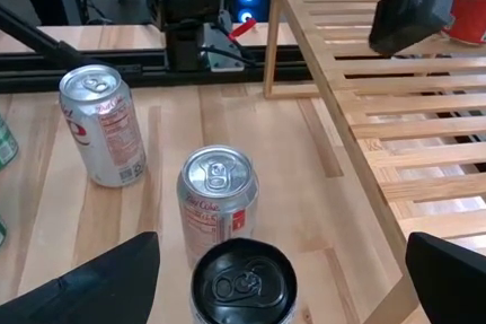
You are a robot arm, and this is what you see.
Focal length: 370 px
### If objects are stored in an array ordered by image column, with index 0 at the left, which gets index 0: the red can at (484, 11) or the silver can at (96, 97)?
the silver can

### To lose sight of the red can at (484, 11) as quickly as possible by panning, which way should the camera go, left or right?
left

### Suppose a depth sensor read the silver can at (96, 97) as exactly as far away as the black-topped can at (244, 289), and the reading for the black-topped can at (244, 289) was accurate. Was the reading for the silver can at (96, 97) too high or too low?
too low

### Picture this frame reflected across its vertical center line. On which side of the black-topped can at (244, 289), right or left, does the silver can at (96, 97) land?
right

